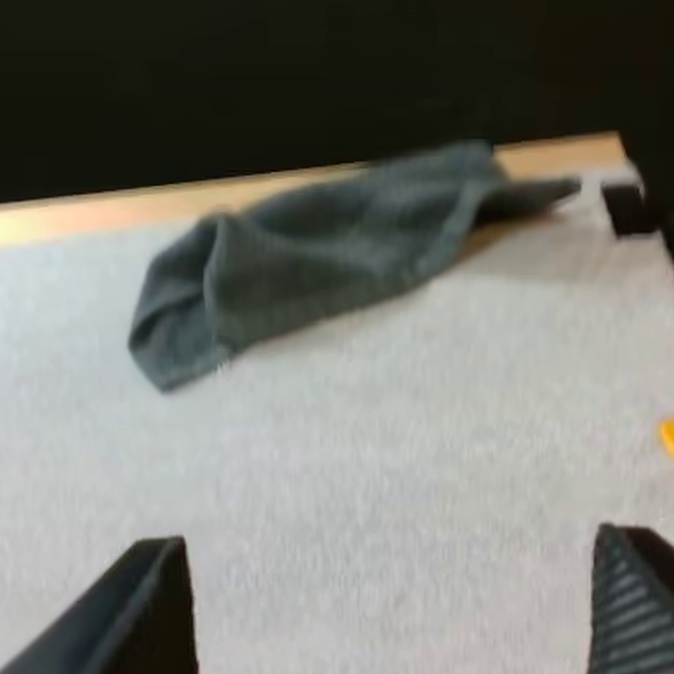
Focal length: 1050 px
Relative to the camera, the crumpled towel sits at a depth of 64 cm.
At full length, the crumpled towel measures close to 26 cm.
